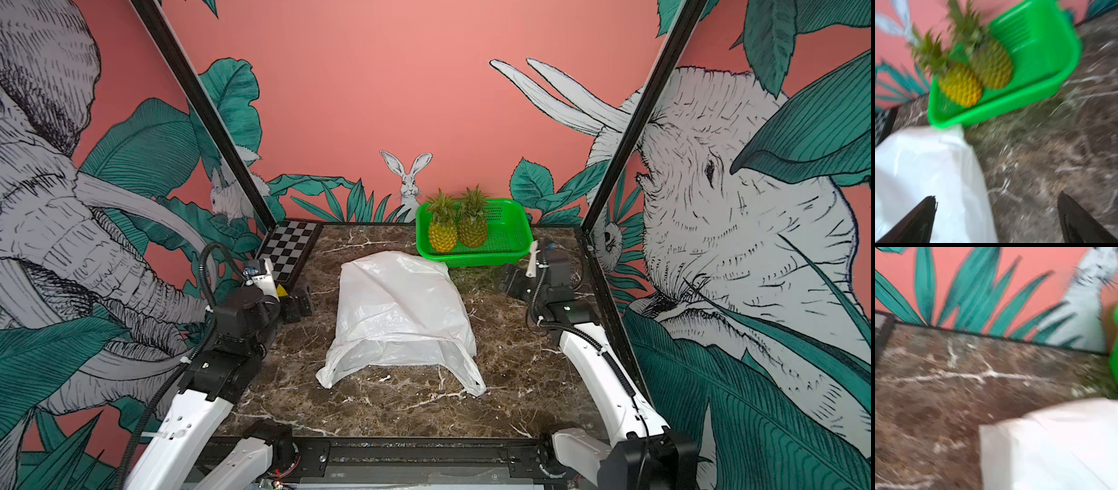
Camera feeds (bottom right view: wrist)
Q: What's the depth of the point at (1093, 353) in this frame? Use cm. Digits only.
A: 61.7
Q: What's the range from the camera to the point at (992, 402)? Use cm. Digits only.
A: 48.3
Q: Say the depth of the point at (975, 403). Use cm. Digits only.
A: 47.6
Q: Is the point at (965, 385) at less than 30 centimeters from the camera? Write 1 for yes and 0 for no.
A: 0
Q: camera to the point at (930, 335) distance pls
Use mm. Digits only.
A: 555
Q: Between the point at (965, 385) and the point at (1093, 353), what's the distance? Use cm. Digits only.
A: 24.9
